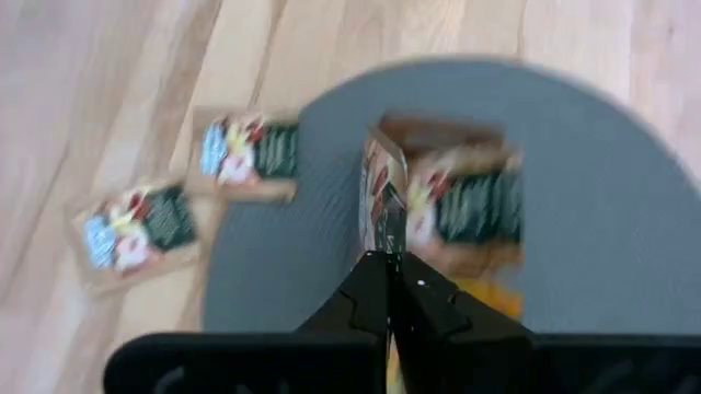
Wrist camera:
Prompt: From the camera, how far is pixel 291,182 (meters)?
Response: 0.243 m

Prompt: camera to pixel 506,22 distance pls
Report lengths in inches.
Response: 11.0 in

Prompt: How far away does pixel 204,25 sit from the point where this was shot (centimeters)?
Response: 26.5 cm

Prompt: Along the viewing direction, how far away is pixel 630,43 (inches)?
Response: 11.2 in

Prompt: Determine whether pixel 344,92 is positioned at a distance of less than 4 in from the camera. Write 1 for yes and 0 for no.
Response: 0

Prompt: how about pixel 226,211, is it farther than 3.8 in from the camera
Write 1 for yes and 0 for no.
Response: 1

